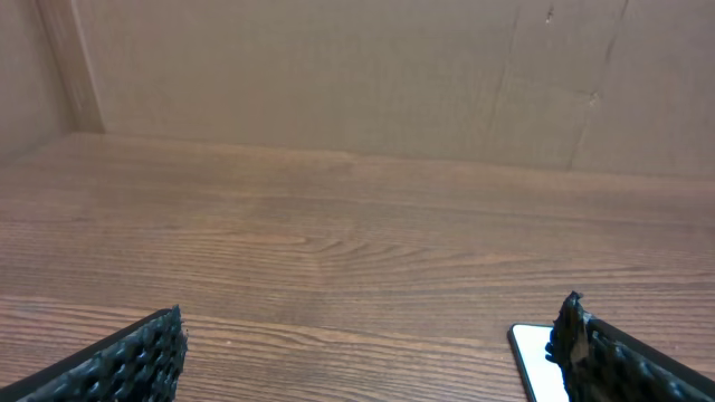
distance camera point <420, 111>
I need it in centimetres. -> 58
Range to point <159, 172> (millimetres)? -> 525
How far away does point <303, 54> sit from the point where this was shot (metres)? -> 0.55
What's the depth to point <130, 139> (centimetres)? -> 63
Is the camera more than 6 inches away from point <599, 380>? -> no
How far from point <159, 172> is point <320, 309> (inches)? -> 14
